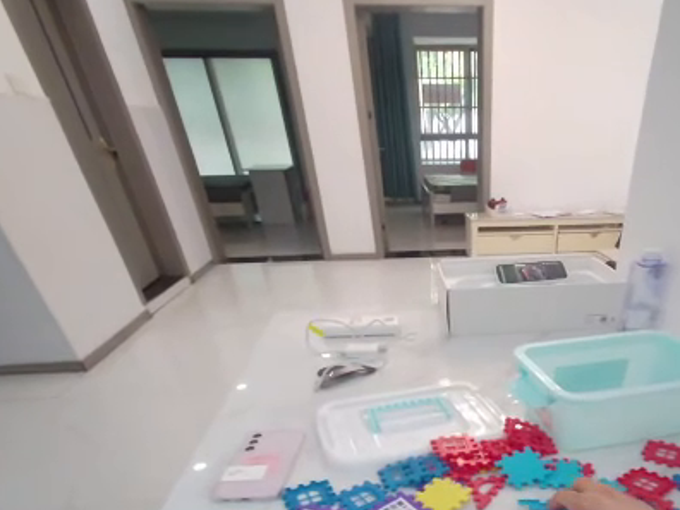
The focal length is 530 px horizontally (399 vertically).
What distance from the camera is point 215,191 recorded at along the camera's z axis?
265.07 inches

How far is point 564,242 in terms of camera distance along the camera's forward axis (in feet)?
12.819

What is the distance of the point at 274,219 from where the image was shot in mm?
8063

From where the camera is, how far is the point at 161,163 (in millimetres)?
4115

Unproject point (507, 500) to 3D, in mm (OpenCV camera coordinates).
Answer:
(167, 329, 469)

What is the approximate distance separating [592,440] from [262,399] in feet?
1.575

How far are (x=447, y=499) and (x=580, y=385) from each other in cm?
30.3

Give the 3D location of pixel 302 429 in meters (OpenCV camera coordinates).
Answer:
(-0.053, 0.299, 0.682)

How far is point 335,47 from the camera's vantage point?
3968 mm

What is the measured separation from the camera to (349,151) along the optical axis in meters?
4.328

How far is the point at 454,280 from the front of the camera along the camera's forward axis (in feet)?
3.696

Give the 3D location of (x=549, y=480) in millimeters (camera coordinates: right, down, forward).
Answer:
(222, 315, 490)

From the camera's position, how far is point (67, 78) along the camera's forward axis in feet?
11.316

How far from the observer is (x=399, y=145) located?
25.588ft
